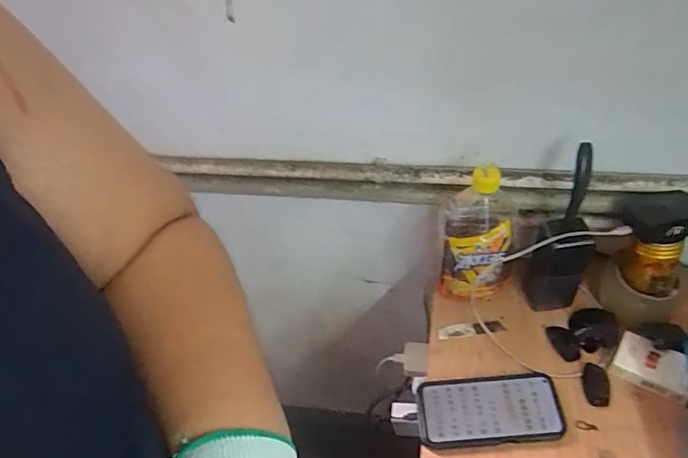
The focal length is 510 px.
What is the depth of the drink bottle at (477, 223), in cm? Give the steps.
Endpoints: (482, 164), (476, 298)
Physical size ≈ 17.0 cm
Apparent size = √((482 − 476)² + (298 − 164)²) = 134 px
Depth = focal length × physical size ÷ apparent size = 510 × 17.0 ÷ 134 = 64.7 cm
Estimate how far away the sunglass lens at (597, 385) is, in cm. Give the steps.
Endpoints: (595, 364), (595, 407)
Physical size ≈ 5.2 cm
Apparent size = 407 − 364 = 43 px
Depth = focal length × physical size ÷ apparent size = 510 × 5.2 ÷ 43 = 61.7 cm
